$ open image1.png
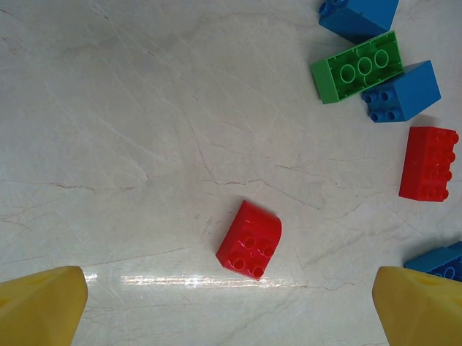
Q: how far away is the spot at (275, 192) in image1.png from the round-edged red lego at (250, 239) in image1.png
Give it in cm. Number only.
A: 4.5
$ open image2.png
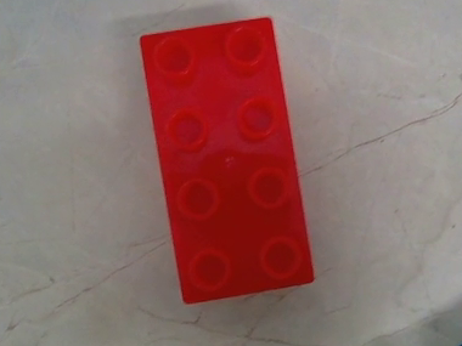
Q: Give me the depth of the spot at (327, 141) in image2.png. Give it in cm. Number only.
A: 13.1
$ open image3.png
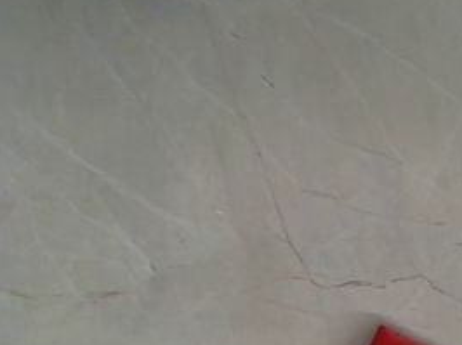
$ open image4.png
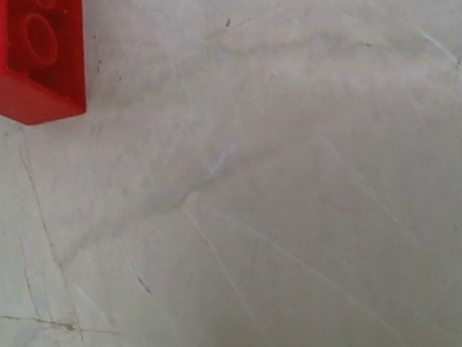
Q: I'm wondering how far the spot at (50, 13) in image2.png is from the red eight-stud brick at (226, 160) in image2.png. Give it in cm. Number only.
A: 6.6
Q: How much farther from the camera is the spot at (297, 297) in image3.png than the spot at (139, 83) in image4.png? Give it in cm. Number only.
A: 5.8
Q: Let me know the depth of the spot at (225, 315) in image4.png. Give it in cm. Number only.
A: 12.4
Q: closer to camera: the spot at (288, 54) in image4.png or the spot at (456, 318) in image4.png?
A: spot at (456, 318) in image4.png
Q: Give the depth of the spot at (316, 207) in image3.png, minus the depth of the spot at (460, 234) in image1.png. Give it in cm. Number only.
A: -9.2
